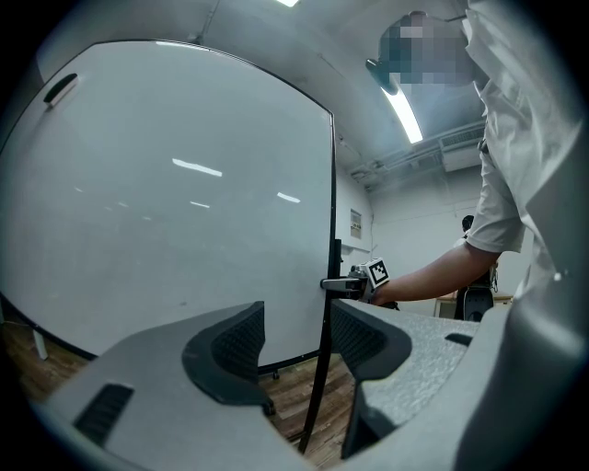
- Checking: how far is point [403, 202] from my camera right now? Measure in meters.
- ~2.798 meters
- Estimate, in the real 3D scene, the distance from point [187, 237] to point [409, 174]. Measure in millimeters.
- ~4143 millimeters
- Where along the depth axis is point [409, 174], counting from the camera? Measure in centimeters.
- ~272.4 centimeters
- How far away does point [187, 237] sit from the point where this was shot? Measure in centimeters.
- ~15.7 centimeters
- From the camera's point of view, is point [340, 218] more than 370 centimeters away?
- nope
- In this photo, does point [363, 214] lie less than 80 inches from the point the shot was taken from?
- nope
